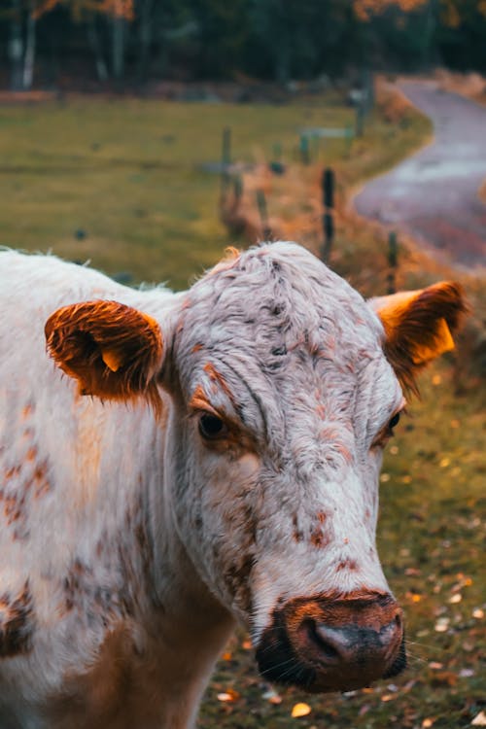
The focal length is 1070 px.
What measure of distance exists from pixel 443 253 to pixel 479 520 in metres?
6.02

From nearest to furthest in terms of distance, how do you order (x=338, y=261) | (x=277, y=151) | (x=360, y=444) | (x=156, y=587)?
(x=360, y=444) < (x=156, y=587) < (x=338, y=261) < (x=277, y=151)

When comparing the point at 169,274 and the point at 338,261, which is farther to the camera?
the point at 169,274

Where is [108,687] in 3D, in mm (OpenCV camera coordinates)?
(-460, 1104, 3664)

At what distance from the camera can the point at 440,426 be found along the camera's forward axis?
33.8 feet

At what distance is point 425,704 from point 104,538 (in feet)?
9.21

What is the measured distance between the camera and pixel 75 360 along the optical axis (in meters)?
3.36

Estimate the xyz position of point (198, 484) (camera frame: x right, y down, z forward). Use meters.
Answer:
(-0.14, 0.38, 3.37)

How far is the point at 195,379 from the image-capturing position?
3316 millimetres

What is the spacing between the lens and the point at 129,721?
3.81 meters

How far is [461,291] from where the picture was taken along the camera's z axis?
3758 millimetres

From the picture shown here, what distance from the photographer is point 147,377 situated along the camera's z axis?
3.45 m

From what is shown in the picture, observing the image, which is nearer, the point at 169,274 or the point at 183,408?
the point at 183,408

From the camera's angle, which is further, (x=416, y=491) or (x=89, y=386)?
(x=416, y=491)

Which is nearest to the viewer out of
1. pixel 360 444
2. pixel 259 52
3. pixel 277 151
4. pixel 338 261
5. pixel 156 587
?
pixel 360 444

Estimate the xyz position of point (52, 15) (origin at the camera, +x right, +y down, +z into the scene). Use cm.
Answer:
(-880, -1610, 4944)

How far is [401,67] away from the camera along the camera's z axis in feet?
130

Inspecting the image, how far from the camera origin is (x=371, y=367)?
3.24 m

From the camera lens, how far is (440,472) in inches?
366

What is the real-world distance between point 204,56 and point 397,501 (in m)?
48.1

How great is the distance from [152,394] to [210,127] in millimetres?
37271

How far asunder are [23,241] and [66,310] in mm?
15762

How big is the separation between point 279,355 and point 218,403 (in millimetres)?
234
